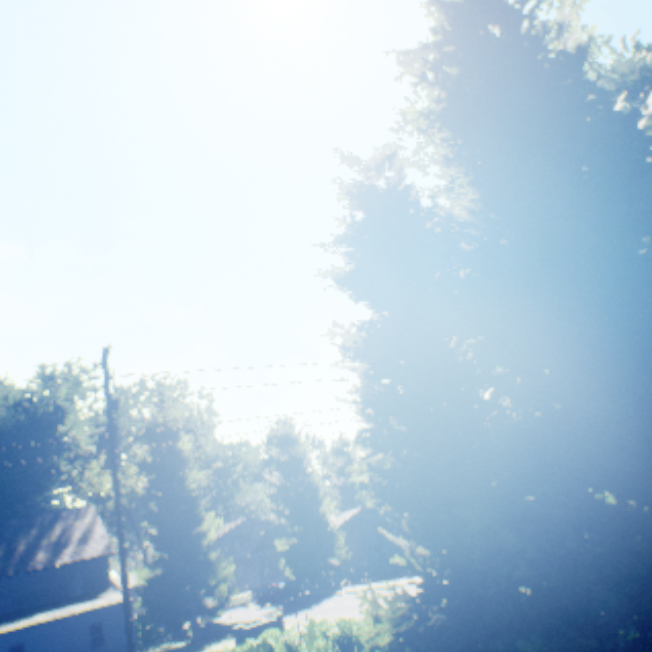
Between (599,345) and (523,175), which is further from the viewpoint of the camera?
(523,175)

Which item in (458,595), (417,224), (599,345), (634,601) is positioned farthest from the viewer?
(417,224)

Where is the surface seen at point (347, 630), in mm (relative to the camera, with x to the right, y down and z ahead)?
(653, 8603, 20476)

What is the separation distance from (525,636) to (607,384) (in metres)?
3.92

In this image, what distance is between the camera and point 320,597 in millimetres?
56646

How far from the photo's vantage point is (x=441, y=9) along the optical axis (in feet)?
42.1

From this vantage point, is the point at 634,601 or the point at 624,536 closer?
the point at 634,601

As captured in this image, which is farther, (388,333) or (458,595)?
(388,333)

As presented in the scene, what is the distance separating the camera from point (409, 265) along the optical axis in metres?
14.3

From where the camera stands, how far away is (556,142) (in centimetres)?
1047

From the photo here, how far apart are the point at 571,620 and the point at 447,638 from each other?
2.62 m

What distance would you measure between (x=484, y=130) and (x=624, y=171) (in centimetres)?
231

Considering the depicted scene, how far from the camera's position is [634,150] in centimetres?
997

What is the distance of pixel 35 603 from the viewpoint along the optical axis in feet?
169

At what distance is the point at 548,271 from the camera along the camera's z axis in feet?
33.6

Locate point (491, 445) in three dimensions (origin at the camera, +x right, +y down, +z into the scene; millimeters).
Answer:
(3120, 2136, 12741)

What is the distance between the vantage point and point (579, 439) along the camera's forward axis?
972 centimetres

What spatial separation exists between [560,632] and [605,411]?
3282 millimetres

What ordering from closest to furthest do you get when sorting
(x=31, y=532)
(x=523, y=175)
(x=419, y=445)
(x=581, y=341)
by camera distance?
(x=581, y=341) → (x=523, y=175) → (x=419, y=445) → (x=31, y=532)

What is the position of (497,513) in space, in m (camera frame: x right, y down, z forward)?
(2.62, 2.75, 10.47)

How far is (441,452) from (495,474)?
1143mm

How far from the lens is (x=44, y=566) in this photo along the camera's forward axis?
52266mm

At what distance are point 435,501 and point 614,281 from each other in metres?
5.43
